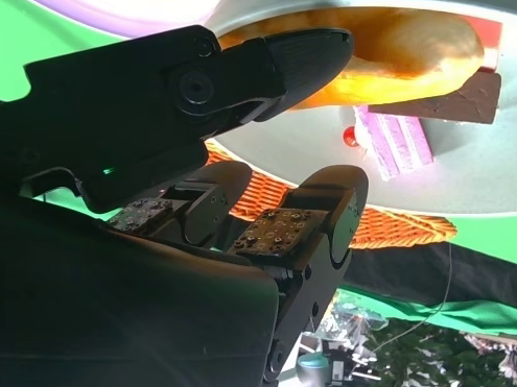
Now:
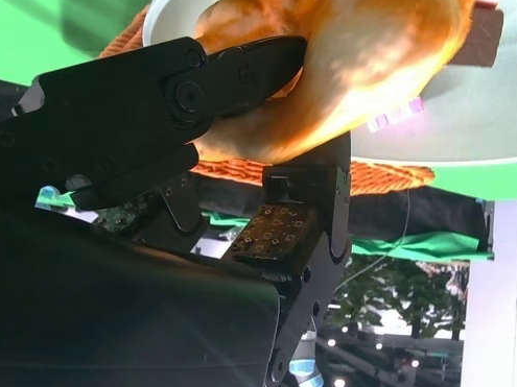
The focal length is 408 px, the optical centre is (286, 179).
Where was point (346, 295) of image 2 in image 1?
[388, 366]
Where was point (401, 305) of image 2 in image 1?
[449, 383]
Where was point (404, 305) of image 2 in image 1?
[452, 384]
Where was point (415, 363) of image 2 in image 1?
out of view
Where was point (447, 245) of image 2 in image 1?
[492, 316]
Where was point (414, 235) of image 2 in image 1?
[455, 301]
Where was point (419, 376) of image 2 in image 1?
out of view
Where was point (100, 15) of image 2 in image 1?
hidden
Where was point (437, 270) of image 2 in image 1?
[488, 347]
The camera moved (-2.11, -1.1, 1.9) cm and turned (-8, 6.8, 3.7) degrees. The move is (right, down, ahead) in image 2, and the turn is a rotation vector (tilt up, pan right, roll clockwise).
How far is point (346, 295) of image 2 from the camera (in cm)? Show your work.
Same point in image 1: (388, 366)
Lens distortion: small
Corrected for the turn = (388, 366) rotated by (8, -6.8, -3.7) degrees = (343, 293)
Disparity in x = 343 - 346 = -3 px, too small to triangulate
Depth ≈ 446.6 cm
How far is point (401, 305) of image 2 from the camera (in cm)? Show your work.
Same point in image 1: (449, 383)
Lens distortion: small
Corrected for the turn = (449, 383) rotated by (8, -6.8, -3.7) degrees = (398, 302)
Disparity in x = 398 - 401 = -3 px, too small to triangulate
Depth ≈ 449.6 cm
